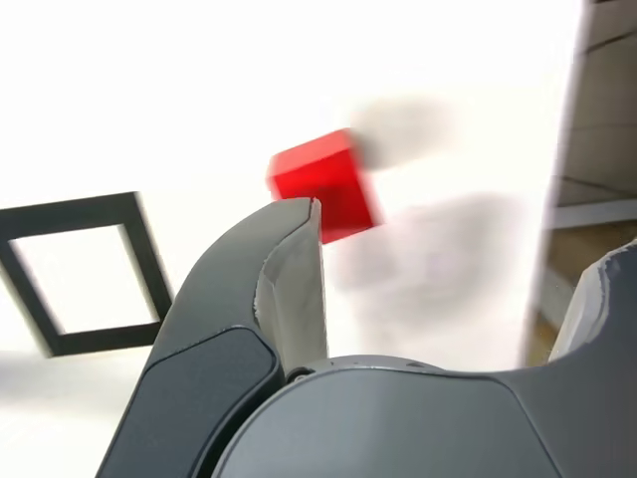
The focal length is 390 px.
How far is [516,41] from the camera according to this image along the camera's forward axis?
183 millimetres

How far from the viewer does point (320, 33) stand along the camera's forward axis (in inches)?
7.02

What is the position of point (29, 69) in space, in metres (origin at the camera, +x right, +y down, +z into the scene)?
(-0.134, -0.080, 0.180)

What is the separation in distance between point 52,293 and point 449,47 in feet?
0.859

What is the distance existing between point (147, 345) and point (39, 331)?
68mm

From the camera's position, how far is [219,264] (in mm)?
90

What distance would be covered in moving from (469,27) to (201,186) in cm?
15.3

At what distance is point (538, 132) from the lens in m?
0.204

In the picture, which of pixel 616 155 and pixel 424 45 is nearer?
pixel 424 45

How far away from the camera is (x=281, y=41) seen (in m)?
0.179

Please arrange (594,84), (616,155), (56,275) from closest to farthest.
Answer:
1. (56,275)
2. (594,84)
3. (616,155)

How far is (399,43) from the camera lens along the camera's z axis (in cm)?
18.2

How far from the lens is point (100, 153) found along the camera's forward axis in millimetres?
199

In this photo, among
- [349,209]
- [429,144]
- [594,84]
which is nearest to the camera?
[349,209]

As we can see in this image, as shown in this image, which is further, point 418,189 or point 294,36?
point 418,189

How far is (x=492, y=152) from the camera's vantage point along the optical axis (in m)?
0.207

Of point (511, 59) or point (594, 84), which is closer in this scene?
point (511, 59)

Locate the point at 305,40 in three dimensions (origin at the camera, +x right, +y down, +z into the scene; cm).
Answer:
(-0.5, -9.2, 17.9)

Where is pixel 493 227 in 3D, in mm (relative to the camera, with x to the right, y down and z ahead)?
(104, -7, 228)

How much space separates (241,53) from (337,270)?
0.422 feet

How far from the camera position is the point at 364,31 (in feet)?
0.586

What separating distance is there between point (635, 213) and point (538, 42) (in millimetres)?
1100

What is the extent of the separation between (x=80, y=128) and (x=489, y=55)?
204 millimetres
